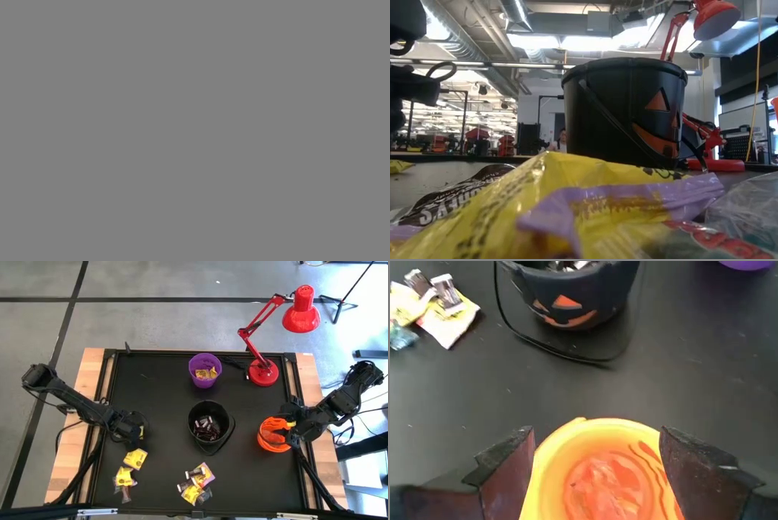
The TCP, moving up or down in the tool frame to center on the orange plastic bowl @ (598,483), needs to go 5.5 inches down.
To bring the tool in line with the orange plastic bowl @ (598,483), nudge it right.
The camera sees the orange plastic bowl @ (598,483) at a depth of 11.4 inches.
